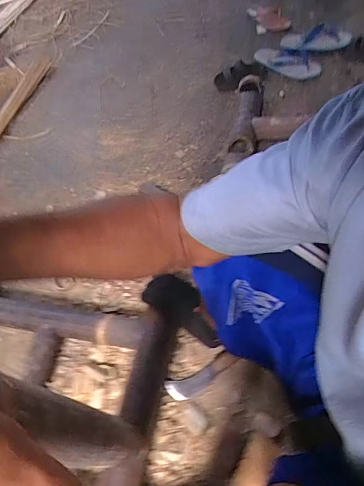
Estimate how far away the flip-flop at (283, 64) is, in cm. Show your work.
Edge pixels: (254, 59), (321, 69)
Real span: about 24.8 cm
Span in pixels = sqrt((321 - 254)^2 + (69 - 59)^2) = 68 px
Focal length: about 360 px
Depth = focal length * real span / span in pixels = 360 * 24.8 / 68 = 131.3 cm
